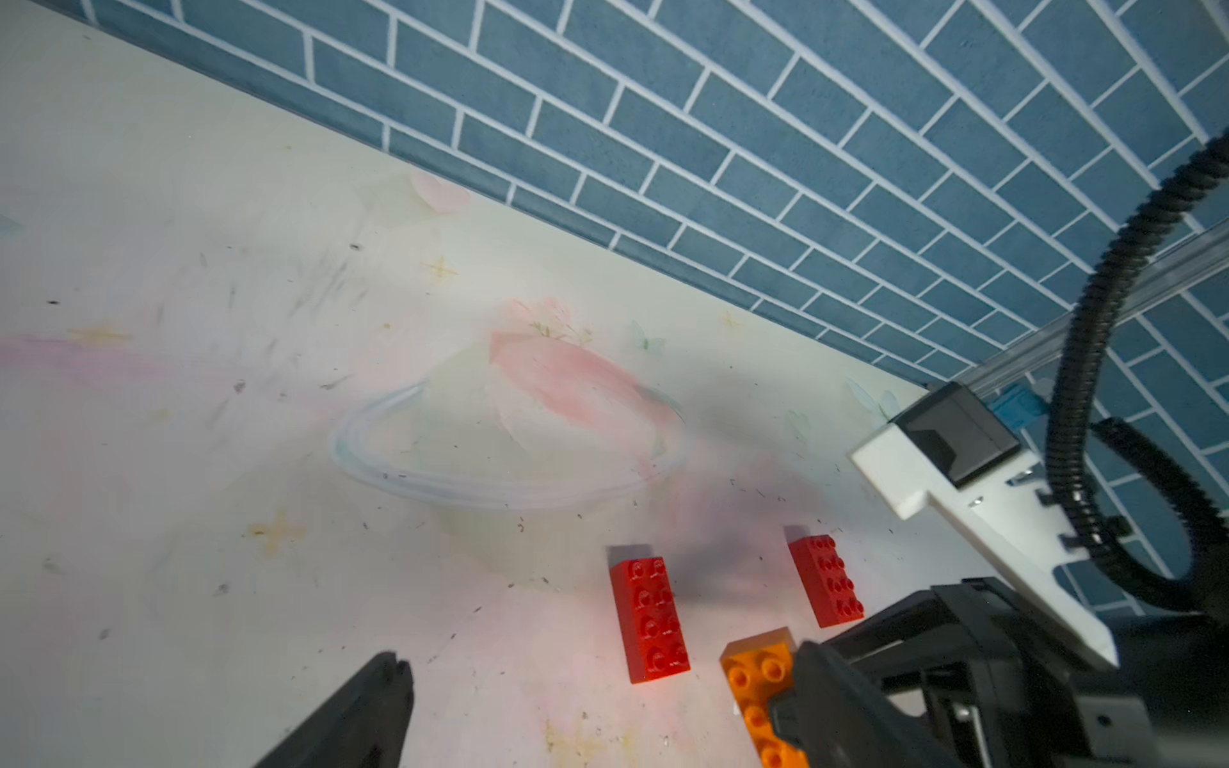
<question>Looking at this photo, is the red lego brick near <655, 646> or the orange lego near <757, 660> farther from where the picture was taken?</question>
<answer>red lego brick</answer>
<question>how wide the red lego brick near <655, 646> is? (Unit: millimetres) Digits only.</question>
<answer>35</answer>
